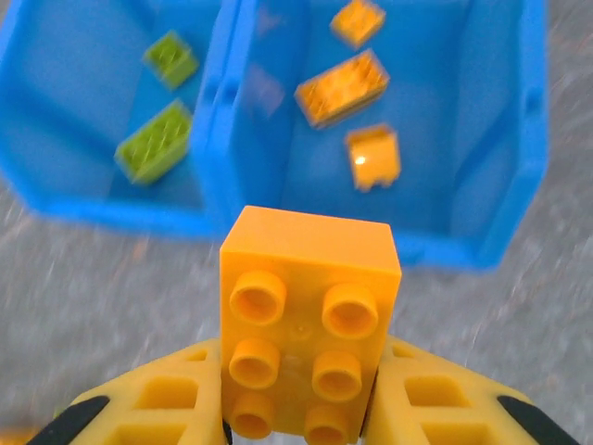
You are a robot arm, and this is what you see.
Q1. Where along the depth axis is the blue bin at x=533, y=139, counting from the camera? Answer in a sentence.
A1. In this image, the depth of the blue bin at x=533, y=139 is roughly 15.5cm.

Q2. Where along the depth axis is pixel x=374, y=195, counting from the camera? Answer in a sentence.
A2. In this image, the depth of pixel x=374, y=195 is roughly 27.0cm.

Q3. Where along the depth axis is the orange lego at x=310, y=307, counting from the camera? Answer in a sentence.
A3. In this image, the depth of the orange lego at x=310, y=307 is roughly 6.7cm.

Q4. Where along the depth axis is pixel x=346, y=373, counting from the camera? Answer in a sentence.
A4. In this image, the depth of pixel x=346, y=373 is roughly 6.7cm.

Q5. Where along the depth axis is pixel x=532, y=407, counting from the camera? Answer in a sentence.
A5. In this image, the depth of pixel x=532, y=407 is roughly 6.0cm.

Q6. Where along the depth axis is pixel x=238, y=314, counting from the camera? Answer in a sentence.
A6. In this image, the depth of pixel x=238, y=314 is roughly 6.6cm.

